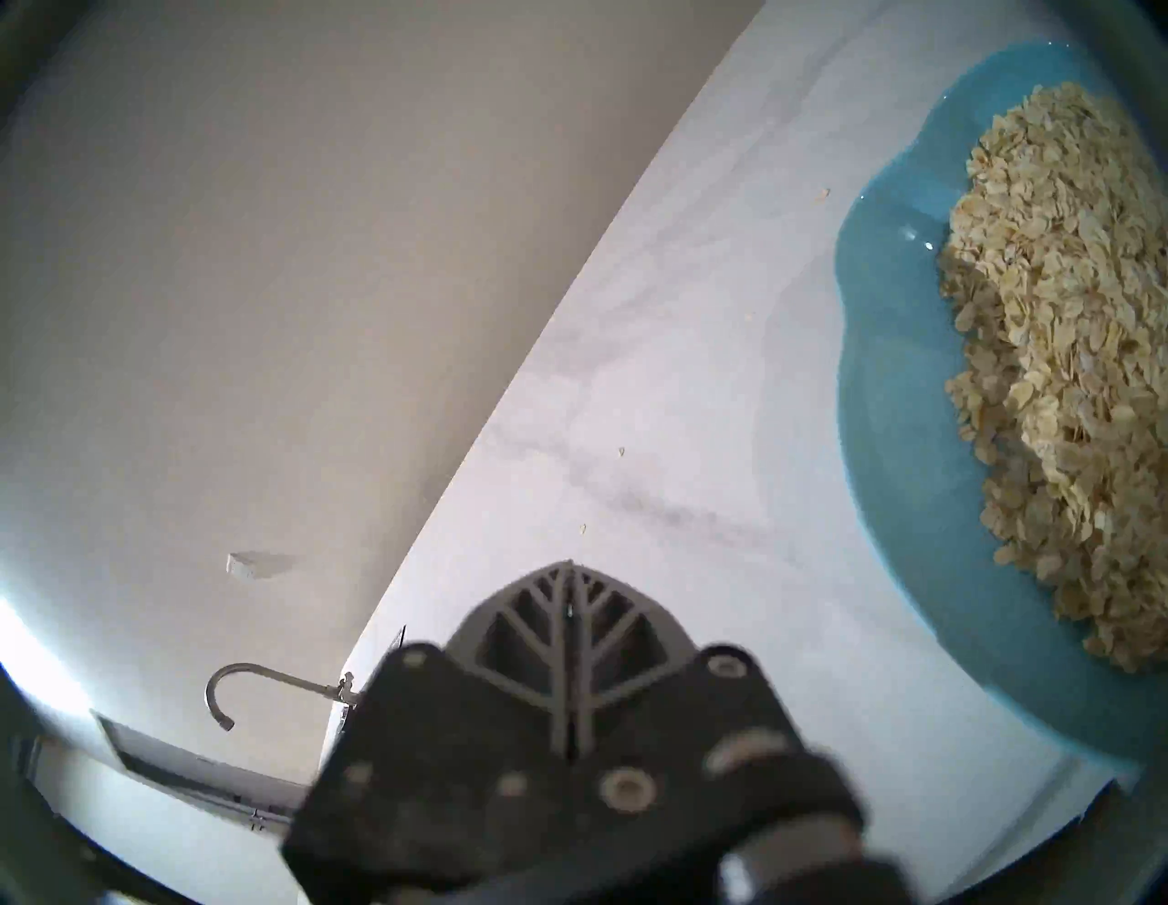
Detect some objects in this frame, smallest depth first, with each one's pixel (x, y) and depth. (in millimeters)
- blue bowl: [915, 486], 119 mm
- metal faucet: [342, 692], 816 mm

